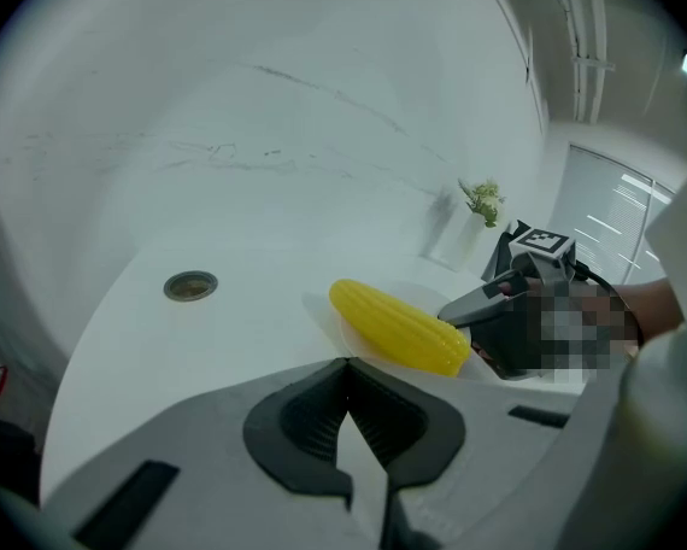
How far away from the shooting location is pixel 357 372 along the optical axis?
94mm

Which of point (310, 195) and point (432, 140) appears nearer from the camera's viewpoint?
point (310, 195)

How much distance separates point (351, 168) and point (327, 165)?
0.183 feet

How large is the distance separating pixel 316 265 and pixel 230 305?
0.178 m

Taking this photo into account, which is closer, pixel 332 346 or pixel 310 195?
pixel 332 346

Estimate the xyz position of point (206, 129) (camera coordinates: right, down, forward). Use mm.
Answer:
(-209, -221, 192)

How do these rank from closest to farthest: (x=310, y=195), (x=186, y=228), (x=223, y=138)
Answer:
(x=223, y=138) < (x=186, y=228) < (x=310, y=195)

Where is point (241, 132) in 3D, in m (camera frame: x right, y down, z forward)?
(-0.162, -0.226, 0.221)

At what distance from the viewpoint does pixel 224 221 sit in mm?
280

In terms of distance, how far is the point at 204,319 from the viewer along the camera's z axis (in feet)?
0.545

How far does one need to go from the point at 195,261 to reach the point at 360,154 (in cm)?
37.3

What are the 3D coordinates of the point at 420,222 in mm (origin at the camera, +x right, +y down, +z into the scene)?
(246, -169, 547)

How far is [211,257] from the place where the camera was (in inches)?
10.63

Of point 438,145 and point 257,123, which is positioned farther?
point 438,145

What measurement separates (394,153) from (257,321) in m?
0.446

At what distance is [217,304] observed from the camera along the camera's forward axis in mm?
191

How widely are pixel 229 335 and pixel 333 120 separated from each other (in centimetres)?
38.1

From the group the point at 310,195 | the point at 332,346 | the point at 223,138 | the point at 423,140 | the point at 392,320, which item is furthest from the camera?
the point at 423,140

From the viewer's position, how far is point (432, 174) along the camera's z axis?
47.0 centimetres

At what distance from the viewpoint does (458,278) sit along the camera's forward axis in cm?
52.2

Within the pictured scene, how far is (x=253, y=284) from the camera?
0.244 metres

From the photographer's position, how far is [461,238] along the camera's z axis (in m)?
0.561

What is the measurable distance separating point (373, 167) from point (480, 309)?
0.355 meters
